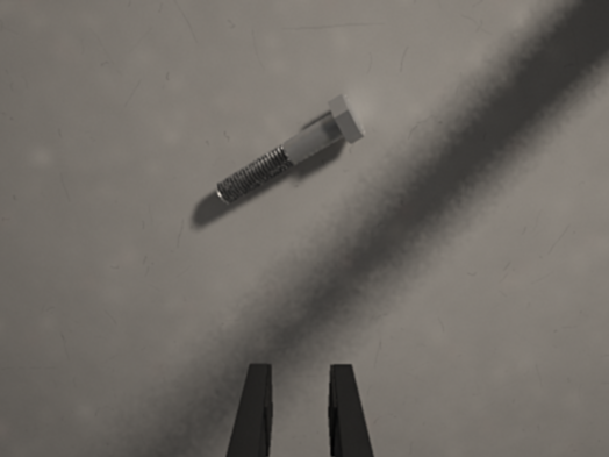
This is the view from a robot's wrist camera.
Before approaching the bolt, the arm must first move 0.5cm left and 2.1cm up.
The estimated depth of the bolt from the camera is 27.4cm.
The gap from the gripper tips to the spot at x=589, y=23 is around 26.6cm.
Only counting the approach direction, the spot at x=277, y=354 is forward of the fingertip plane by 22.0cm.
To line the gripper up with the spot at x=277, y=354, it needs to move 2.3cm left.
